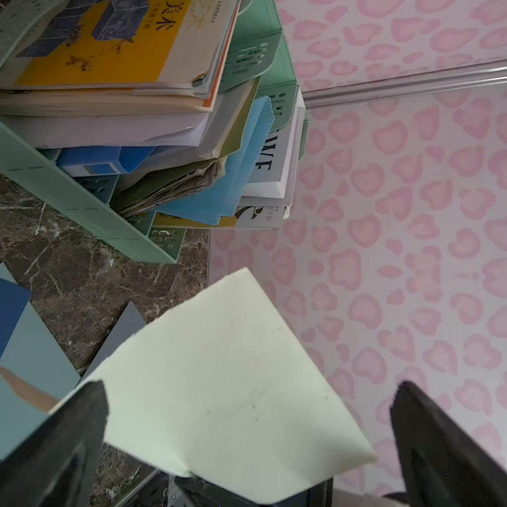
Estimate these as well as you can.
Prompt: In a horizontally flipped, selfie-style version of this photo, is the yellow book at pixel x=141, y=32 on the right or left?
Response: Right.

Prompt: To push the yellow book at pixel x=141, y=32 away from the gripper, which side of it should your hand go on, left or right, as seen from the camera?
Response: Right.

